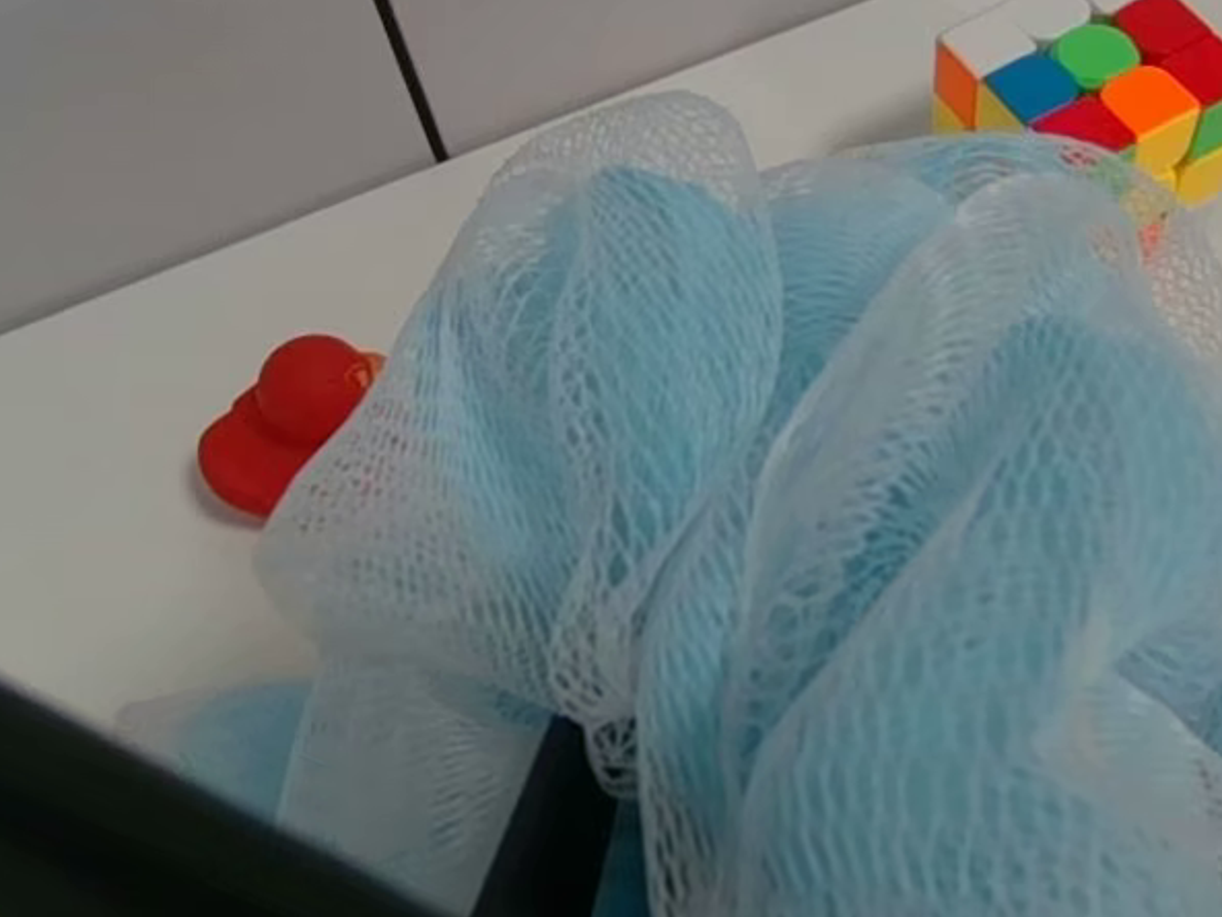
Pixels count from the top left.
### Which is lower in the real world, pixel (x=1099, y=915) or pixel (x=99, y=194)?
Pixel (x=99, y=194).

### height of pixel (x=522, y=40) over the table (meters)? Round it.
0.03 m.

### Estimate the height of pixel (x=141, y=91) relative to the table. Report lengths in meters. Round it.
0.06 m.

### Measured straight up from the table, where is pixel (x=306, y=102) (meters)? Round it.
0.04 m.

